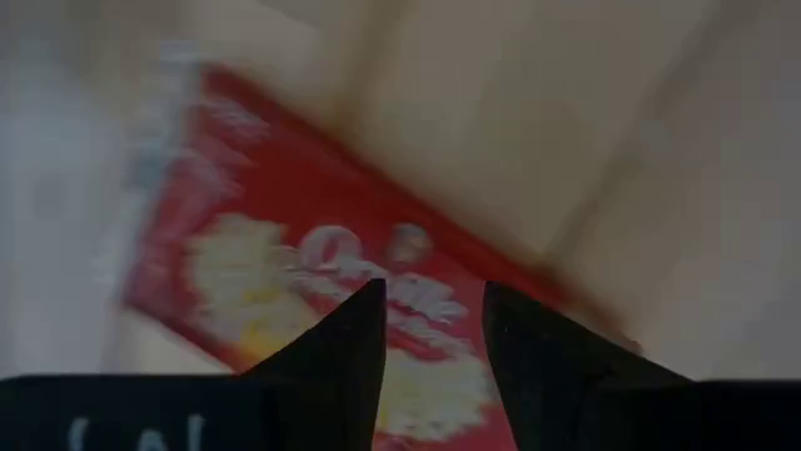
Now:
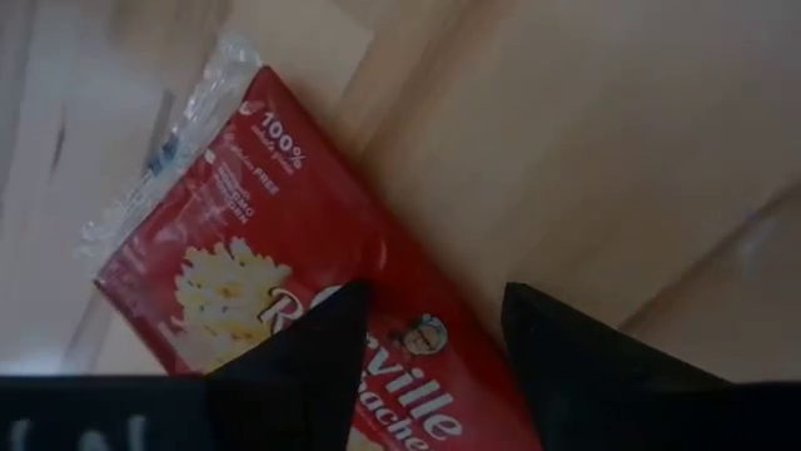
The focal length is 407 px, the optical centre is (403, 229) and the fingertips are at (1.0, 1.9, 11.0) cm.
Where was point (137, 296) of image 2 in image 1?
[162, 298]
